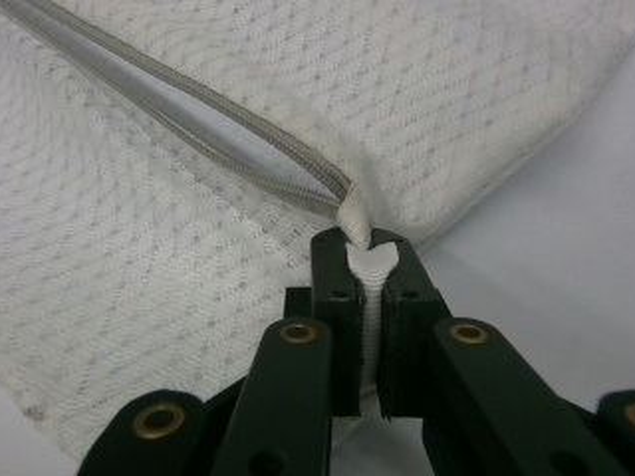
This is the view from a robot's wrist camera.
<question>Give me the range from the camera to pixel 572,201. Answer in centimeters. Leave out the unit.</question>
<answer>12.5</answer>
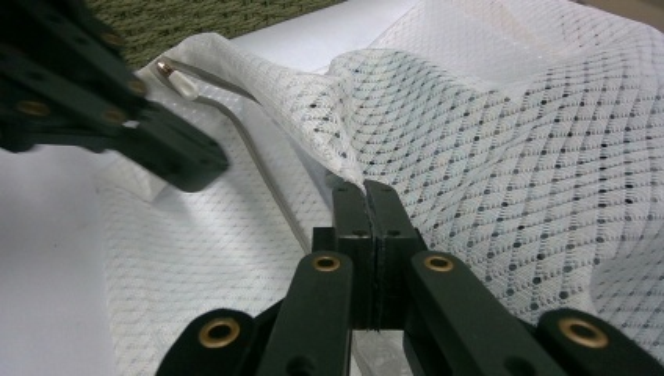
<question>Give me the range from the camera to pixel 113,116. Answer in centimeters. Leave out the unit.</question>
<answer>12.2</answer>
